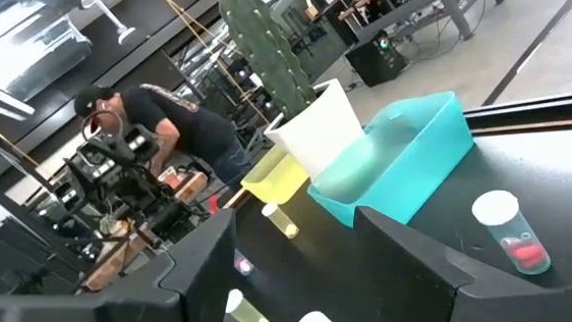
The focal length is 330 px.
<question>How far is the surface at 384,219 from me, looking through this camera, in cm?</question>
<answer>9.5</answer>
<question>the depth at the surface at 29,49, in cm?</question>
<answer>310.5</answer>
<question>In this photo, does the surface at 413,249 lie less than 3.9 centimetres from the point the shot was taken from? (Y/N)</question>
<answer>N</answer>
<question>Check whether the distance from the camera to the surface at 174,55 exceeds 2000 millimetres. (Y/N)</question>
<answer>Y</answer>
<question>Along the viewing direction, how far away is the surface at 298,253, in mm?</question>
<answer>462</answer>
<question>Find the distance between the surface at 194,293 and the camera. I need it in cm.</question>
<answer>6.3</answer>
